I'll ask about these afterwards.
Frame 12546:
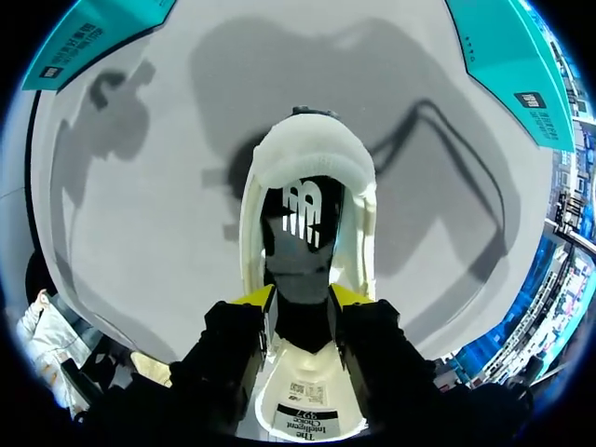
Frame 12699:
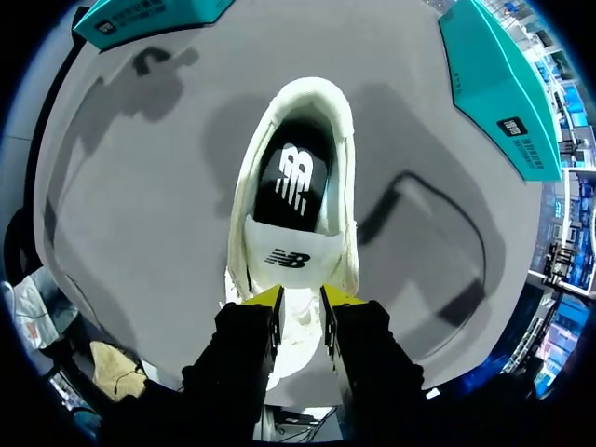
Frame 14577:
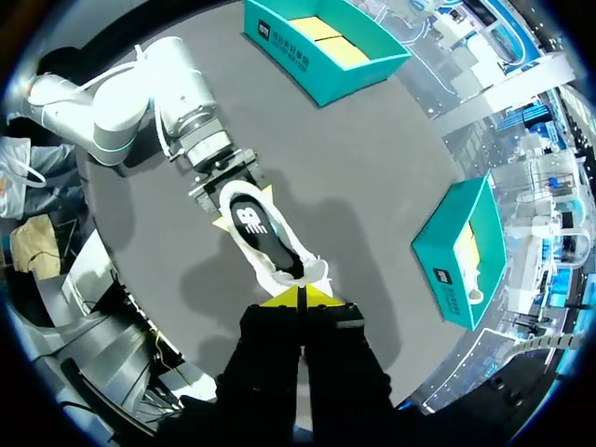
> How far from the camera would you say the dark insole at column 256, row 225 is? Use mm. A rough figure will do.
The image puts the dark insole at column 256, row 225 at a depth of 334 millimeters.
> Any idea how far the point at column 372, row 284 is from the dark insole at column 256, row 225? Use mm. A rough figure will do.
The distance from the point at column 372, row 284 to the dark insole at column 256, row 225 is 298 millimeters.
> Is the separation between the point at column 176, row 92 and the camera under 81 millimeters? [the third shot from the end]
no
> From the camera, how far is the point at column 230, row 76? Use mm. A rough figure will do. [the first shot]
The z-distance from the camera to the point at column 230, row 76 is 147 millimeters.
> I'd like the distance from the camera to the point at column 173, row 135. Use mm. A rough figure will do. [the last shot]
The point at column 173, row 135 lies at roughly 257 millimeters from the camera.
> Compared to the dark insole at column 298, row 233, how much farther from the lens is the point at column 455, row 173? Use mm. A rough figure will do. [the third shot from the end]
The difference in camera distance, the point at column 455, row 173 minus the dark insole at column 298, row 233, is 36 millimeters.
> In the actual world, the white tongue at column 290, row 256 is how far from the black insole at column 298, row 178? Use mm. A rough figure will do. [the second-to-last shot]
The direct distance between the white tongue at column 290, row 256 and the black insole at column 298, row 178 works out to 79 millimeters.
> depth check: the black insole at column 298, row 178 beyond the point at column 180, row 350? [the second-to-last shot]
no
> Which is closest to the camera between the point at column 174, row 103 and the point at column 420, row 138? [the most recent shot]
Checking the point at column 174, row 103 against the point at column 420, row 138, the one with less depth is the point at column 174, row 103.
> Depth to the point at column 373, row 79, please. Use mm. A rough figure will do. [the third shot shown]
The estimated depth of the point at column 373, row 79 from the camera is 419 millimeters.
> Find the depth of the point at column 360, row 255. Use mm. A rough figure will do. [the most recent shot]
From the lens, the point at column 360, row 255 is about 419 millimeters away.
